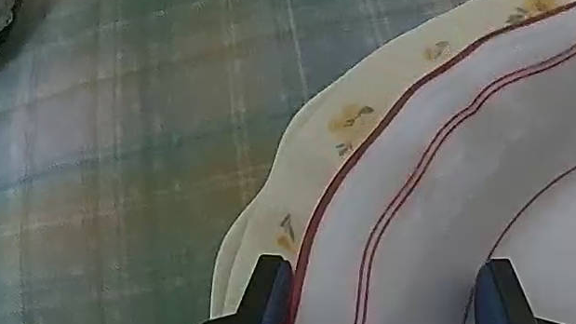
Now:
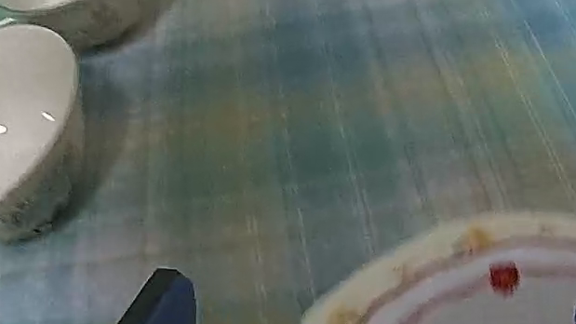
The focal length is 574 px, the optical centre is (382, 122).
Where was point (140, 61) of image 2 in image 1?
out of view
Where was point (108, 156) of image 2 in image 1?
out of view
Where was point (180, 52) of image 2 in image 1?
out of view
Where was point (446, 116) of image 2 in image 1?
out of view
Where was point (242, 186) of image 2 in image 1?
out of view
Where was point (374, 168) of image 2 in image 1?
out of view
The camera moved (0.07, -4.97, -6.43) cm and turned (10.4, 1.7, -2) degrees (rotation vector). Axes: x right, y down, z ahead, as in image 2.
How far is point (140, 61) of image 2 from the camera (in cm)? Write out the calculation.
Match in image 1: out of view, so can't triangulate
Estimated depth ≈ 34.9 cm
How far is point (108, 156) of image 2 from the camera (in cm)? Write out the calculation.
Match in image 1: out of view, so can't triangulate
Estimated depth ≈ 30.3 cm
